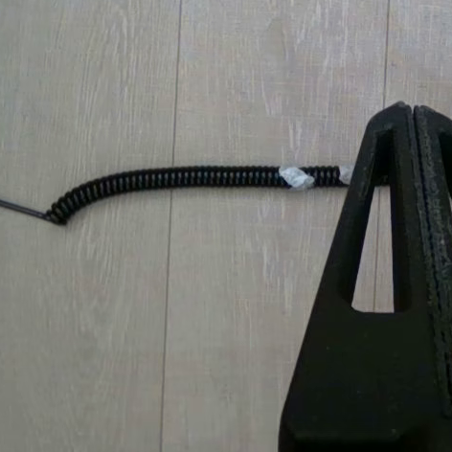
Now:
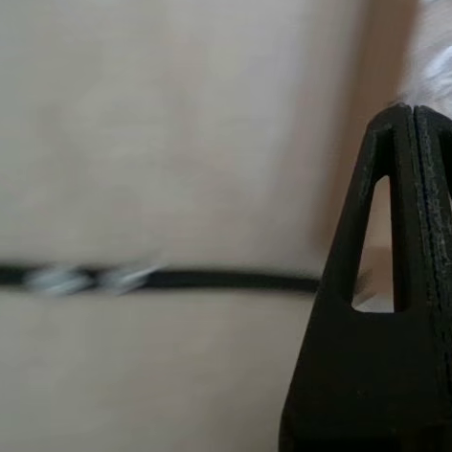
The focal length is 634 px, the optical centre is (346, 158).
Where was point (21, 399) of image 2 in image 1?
[271, 295]
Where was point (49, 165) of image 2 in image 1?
[277, 74]
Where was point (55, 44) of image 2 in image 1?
out of view
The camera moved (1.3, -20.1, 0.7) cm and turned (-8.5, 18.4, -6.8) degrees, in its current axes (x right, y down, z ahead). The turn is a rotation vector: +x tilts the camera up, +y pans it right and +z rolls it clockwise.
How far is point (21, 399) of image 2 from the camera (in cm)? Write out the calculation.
In image 1: (271, 295)
Lens distortion: small
Corrected for the turn = (271, 295) rotated by (8.5, -18.4, 6.8) degrees = (41, 184)
Disparity in y = 184 - 399 = -215 px
Pixels from centre = 184 - 158 = 26 px
Depth = (focal length × move down - pixels from centre × move ahead) / disparity = (634 × (-20.1) - 26 × 0.7) / (-215) = (-12743.4 - 18.2) / (-215) = -12761.6 / (-215) = 59.4 cm
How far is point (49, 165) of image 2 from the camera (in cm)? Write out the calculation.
In image 1: (277, 74)
Lens distortion: small
Corrected for the turn = (277, 74) rotated by (8.5, -18.4, 6.8) degrees = (68, -59)
Disparity in y = -59 - 165 = -224 px
Pixels from centre = -59 - 158 = -217 px
Depth = (focal length × move down - pixels from centre × move ahead) / disparity = (634 × (-20.1) - (-217) × 0.7) / (-224) = (-12743.4 - (-151.9)) / (-224) = -12591.5 / (-224) = 56.2 cm
